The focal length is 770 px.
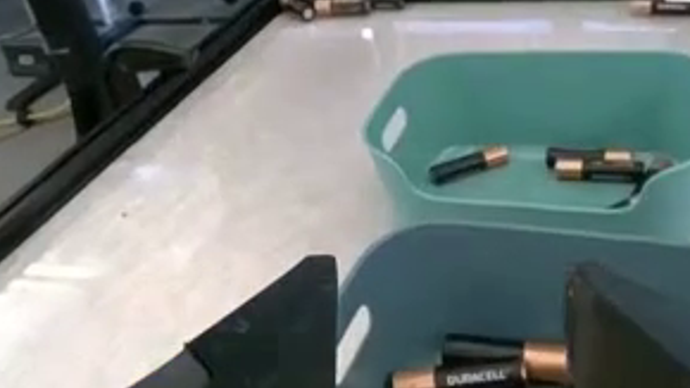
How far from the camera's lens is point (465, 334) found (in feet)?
1.016

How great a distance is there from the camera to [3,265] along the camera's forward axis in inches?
17.35

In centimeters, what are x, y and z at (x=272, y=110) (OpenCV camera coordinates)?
(-5.0, -5.8, 53.3)

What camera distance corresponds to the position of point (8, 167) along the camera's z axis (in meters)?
2.444

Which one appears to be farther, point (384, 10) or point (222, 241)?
point (384, 10)

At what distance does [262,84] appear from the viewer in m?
0.568

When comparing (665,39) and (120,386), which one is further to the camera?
(665,39)

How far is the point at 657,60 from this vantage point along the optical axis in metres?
0.369

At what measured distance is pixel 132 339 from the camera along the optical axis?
1.211 ft

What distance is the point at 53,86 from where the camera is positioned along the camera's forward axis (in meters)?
2.854

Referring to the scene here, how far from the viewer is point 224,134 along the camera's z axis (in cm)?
51.6

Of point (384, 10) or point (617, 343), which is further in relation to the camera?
point (384, 10)

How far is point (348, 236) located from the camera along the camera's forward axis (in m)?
0.402

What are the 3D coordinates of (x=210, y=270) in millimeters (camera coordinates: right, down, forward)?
(-69, 39, 400)

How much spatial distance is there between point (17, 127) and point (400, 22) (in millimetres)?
2389

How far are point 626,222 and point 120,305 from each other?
0.245 metres

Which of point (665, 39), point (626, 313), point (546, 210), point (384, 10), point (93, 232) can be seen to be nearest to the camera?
point (626, 313)

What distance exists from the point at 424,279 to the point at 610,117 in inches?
6.22

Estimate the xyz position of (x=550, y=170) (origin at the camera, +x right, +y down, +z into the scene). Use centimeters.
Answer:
(10.8, -1.3, 40.4)

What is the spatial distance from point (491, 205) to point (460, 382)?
8.2 centimetres

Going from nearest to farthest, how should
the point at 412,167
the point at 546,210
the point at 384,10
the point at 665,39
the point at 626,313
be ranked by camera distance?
the point at 626,313 < the point at 546,210 < the point at 412,167 < the point at 665,39 < the point at 384,10

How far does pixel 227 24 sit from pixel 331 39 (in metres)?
0.091

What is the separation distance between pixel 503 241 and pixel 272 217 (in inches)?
6.80
